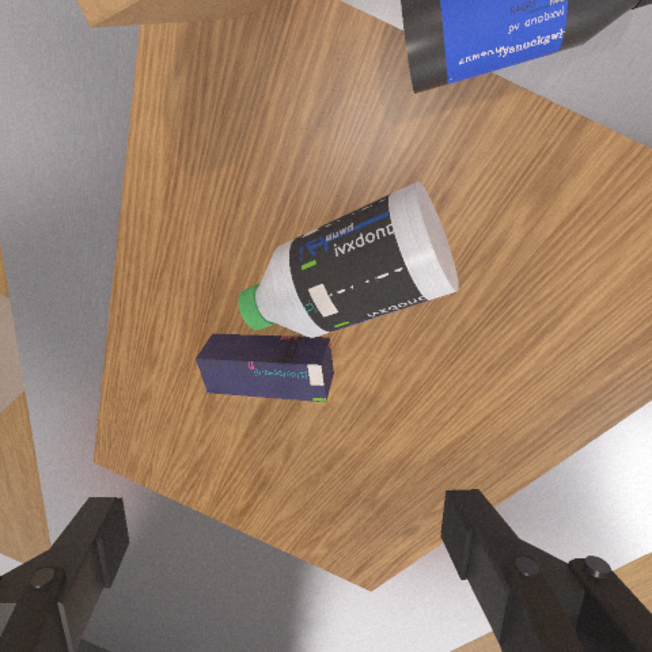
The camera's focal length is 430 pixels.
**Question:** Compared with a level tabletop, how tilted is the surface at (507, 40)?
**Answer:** 28 degrees.

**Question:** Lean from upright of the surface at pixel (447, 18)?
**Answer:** 80 degrees.

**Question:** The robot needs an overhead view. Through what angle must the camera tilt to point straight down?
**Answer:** 37 degrees.

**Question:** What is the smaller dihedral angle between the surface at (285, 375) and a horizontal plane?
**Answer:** 0 degrees.

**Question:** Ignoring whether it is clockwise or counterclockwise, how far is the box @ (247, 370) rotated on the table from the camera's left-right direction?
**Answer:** 6 degrees.

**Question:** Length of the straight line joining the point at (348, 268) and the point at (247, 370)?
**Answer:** 136 millimetres.

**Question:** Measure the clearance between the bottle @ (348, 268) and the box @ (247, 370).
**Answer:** 31 millimetres.

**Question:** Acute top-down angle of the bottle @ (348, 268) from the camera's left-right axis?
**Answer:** 28 degrees.

